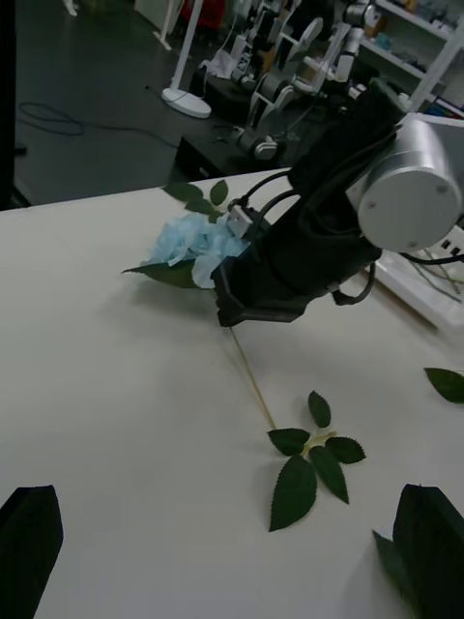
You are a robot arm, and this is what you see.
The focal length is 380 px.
Prompt: how much farther is pixel (188,119) compared to pixel (124,179)
[feet]
Response: 3.6 feet

Prompt: how much farther is the blue flower at pixel (193,249) compared to pixel (377,589)
[feet]
Response: 0.4 feet

Prompt: how much farther is pixel (154,77) compared to pixel (325,157)
[feet]
Response: 11.0 feet

Prompt: how much farther is pixel (274,81) compared to pixel (321,156)
[feet]
Response: 6.2 feet

Prompt: How far are pixel (377,589) and pixel (321,156) from each other? [feet]
Response: 1.2 feet

